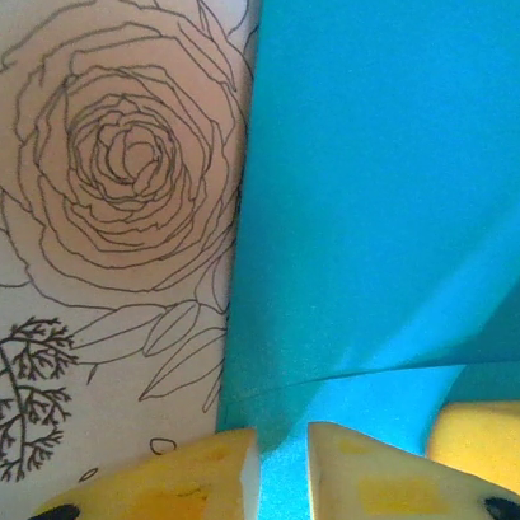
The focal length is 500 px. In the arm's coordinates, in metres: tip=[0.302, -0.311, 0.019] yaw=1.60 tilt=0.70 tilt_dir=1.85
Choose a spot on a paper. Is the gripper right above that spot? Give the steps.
Paper: pixel (420, 178)
Where the gripper would land: (270, 440)
Gap right in the image: about 0.037 m
Gap up in the image: about 0.048 m
Image right, in the arm's axes = (cos(yaw), sin(yaw)) = (cos(1.60), sin(1.60)) = (-0.029, 1.000)
Image up, in the arm's axes = (-sin(yaw), cos(yaw)) = (-1.000, -0.029)
Move = gap right * image right + gap up * image up = 0.037 * (-0.029, 1.000) + 0.048 * (-1.000, -0.029) = (-0.049, 0.036) m
New position = tip + move = (0.302, -0.311) + (-0.049, 0.036) = (0.253, -0.275) m
Length of the move = sqrt((-0.049)^2 + 0.036^2) = 0.061 m
Lined up (within 0.02 m)? 0.061 >= 0.02, so no
